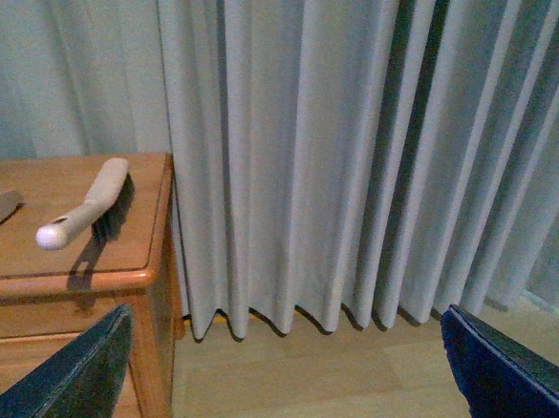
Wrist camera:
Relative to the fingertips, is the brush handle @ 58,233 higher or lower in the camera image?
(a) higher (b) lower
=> a
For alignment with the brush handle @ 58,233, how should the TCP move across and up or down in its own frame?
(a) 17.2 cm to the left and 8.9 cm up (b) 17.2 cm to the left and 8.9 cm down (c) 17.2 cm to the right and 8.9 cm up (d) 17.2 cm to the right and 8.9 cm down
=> b
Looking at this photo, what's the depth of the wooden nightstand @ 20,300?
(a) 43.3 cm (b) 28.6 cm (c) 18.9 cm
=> a
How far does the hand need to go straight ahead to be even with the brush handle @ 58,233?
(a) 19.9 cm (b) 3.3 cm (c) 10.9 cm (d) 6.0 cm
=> a
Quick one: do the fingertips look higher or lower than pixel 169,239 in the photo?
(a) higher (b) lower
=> b
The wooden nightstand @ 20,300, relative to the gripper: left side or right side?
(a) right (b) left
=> b
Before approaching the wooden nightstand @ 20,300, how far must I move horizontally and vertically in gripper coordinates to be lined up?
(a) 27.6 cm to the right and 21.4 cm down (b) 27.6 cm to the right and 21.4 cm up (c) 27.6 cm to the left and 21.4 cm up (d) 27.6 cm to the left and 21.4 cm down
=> d
